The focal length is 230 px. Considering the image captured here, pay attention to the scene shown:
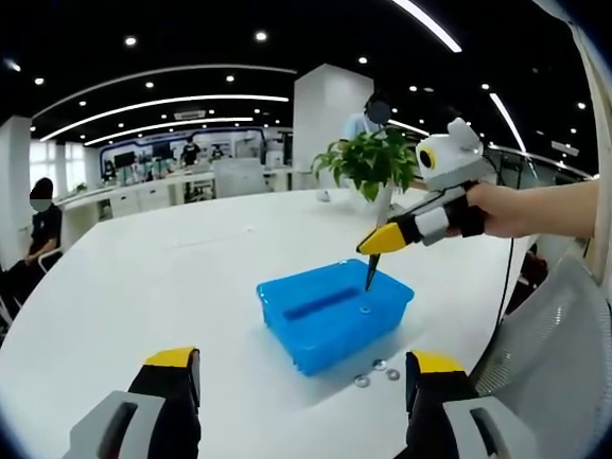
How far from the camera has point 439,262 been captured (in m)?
0.448

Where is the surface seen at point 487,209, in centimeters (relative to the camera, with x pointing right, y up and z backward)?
(19.9, 2.6, -18.6)

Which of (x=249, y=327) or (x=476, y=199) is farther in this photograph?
(x=249, y=327)

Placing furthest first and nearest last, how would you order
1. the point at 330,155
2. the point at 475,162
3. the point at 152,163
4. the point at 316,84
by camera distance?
the point at 152,163, the point at 316,84, the point at 330,155, the point at 475,162

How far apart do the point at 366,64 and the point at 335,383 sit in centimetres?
383.1

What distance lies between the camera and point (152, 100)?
3.127m

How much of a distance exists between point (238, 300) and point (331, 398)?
0.670ft

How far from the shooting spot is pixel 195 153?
441.4cm

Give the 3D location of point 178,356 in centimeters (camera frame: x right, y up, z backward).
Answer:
(-6.1, -6.0, -8.1)

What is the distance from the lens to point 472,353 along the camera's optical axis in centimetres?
19.5

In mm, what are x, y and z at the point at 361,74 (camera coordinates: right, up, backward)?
(863, 2465, -2840)

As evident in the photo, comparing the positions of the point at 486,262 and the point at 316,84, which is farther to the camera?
the point at 316,84

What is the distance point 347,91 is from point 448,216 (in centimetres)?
335.1

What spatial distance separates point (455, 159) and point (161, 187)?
2.621 meters

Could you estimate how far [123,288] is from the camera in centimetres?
30.8

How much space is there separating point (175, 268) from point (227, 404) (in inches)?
12.71

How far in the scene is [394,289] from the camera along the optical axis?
0.275 meters

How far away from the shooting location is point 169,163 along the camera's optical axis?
13.993 ft

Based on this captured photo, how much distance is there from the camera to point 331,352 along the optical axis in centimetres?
19.5

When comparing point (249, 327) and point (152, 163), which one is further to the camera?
point (152, 163)

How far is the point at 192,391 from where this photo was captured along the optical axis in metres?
0.065

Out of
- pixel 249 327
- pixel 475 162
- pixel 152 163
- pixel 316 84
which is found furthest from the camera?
pixel 152 163
